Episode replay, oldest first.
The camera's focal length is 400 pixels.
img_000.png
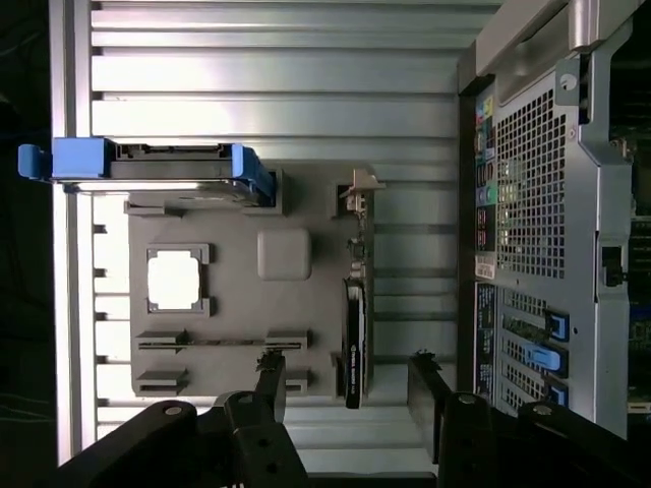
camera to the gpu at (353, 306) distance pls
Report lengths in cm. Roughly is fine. 29 cm
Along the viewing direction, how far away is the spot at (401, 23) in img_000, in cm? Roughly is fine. 36 cm
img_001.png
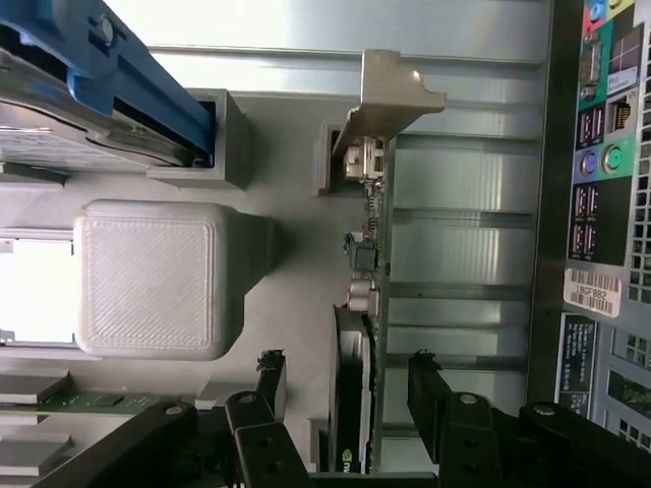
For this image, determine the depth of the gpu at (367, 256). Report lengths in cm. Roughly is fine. 14 cm
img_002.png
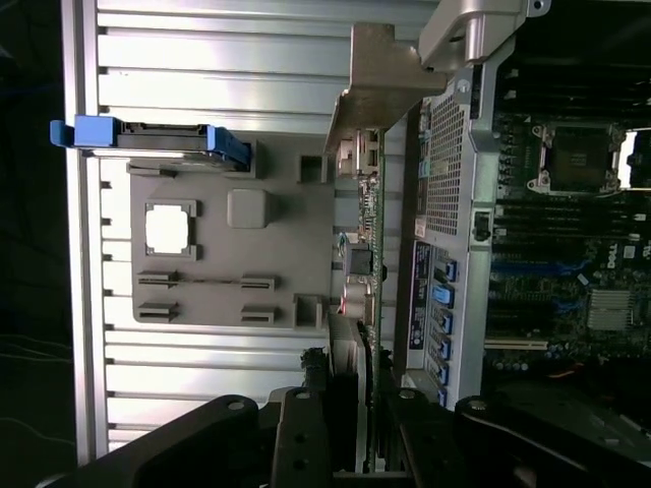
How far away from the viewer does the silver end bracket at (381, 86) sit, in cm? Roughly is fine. 9 cm
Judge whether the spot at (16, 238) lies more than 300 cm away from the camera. no
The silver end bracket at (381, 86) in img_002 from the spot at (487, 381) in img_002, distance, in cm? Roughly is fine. 40 cm
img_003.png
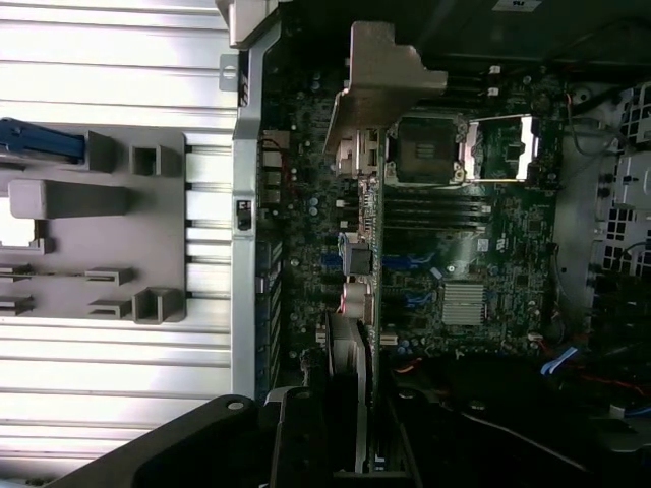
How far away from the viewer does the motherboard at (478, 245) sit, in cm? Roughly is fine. 42 cm
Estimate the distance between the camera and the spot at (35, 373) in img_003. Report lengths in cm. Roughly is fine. 46 cm
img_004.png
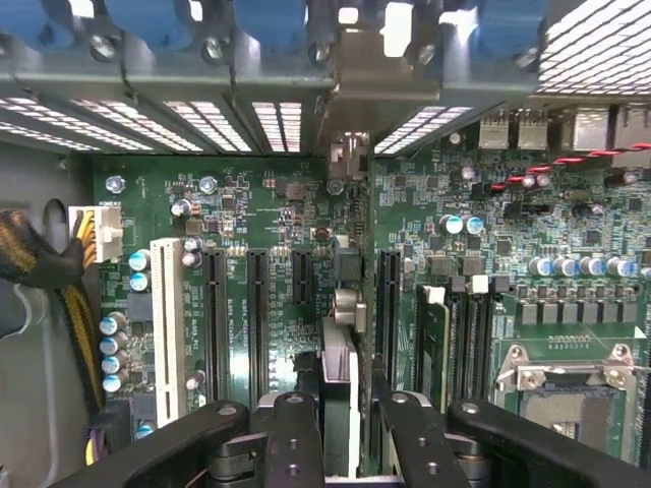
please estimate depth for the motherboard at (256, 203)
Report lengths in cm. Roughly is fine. 19 cm
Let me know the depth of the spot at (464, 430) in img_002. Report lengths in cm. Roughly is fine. 10 cm
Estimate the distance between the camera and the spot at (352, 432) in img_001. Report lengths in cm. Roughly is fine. 14 cm
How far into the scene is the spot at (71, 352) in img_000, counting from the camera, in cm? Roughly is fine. 36 cm
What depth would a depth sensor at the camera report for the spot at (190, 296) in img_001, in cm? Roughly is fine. 7 cm
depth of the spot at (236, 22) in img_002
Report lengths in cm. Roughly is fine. 41 cm
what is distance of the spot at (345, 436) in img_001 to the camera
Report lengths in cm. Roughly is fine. 14 cm
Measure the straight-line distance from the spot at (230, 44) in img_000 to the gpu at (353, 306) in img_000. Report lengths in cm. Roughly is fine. 26 cm
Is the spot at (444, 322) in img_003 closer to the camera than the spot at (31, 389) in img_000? yes
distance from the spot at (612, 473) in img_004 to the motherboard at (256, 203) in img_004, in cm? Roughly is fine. 15 cm
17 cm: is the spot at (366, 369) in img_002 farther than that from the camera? no
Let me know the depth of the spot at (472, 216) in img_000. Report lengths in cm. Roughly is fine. 35 cm
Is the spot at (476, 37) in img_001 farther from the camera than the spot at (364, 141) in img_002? yes
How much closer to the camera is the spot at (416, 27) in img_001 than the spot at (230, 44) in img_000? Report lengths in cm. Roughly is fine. 15 cm
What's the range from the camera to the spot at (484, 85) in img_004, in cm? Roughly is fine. 8 cm
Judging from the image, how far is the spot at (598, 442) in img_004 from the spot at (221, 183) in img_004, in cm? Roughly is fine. 23 cm
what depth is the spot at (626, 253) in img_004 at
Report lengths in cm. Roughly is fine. 20 cm
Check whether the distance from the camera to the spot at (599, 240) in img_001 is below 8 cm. no
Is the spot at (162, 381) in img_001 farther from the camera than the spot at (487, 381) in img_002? no
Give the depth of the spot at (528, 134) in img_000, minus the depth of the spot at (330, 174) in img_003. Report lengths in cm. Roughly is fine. -15 cm
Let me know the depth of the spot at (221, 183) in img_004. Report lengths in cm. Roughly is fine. 18 cm
